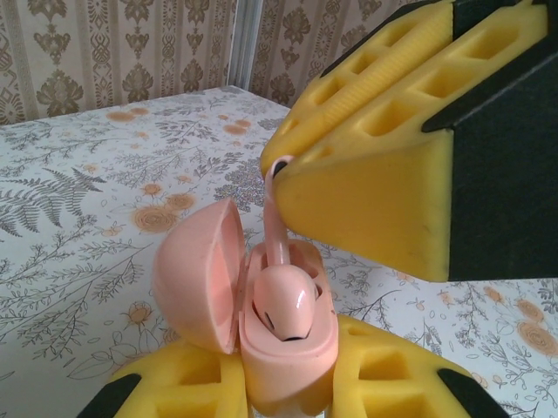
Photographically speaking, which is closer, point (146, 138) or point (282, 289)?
point (282, 289)

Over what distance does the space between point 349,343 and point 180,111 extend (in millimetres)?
604

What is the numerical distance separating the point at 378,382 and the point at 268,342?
0.021 metres

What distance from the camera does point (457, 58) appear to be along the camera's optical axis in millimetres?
68

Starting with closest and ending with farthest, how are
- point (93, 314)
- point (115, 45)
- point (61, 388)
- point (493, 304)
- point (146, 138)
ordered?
1. point (61, 388)
2. point (93, 314)
3. point (493, 304)
4. point (146, 138)
5. point (115, 45)

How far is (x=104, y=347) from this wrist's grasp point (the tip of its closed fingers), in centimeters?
19.3

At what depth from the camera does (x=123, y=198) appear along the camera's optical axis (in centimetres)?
36.7

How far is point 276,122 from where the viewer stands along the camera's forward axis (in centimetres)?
66.4

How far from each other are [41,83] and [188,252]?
1.767ft

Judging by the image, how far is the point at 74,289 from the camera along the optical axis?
0.261 metres

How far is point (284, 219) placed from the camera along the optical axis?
0.081m

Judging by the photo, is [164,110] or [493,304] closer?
[493,304]

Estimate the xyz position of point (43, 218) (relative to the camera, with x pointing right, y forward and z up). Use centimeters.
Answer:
(-22.4, 31.6, -0.8)

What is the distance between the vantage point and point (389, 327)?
29.9 cm

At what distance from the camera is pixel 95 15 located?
0.488m

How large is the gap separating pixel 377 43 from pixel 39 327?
26.9 centimetres

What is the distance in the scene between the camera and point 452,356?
11.37 inches

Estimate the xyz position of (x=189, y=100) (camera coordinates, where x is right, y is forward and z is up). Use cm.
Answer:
(-17.9, 65.8, 21.2)

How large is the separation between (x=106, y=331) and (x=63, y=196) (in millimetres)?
179

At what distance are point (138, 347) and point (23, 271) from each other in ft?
0.383

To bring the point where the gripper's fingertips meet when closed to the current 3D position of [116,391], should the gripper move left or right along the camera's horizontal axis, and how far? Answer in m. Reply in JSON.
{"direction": "left", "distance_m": 0.031}

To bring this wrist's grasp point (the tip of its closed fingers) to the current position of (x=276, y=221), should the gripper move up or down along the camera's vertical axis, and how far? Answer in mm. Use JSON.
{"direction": "up", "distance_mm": 31}

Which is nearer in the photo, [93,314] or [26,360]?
[26,360]

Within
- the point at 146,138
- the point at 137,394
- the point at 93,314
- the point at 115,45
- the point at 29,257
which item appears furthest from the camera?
the point at 115,45

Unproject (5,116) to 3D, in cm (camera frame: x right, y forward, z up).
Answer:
(-36.5, 44.4, 12.3)

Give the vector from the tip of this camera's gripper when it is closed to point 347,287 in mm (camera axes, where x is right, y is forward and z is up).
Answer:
(62, 236, -42)

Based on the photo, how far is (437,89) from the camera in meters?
0.069
